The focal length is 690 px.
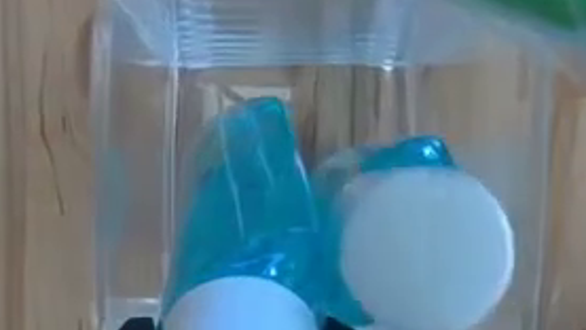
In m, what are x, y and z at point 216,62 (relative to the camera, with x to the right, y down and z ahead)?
(-0.021, -0.027, 0.186)

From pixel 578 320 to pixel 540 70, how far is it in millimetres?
66

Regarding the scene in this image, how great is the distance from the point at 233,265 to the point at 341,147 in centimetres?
9.8

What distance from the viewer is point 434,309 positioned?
0.092m

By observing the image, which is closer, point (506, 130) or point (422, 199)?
point (422, 199)

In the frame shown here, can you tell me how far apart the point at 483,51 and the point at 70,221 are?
0.118 m

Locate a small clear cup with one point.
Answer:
(312, 22)

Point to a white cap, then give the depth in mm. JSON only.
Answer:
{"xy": [428, 257], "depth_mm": 92}

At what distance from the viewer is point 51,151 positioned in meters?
0.183

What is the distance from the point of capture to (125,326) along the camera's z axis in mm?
95

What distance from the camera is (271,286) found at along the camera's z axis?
0.090 m

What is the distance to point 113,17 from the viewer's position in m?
0.184

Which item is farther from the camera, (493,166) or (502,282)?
(493,166)

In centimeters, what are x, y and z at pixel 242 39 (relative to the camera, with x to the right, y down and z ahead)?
(-1.4, -3.3, 18.7)

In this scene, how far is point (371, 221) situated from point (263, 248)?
16 millimetres

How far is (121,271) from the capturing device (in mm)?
185

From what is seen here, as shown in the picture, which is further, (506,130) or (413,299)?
(506,130)

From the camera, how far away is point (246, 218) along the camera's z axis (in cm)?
10.7

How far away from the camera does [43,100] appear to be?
0.602 ft
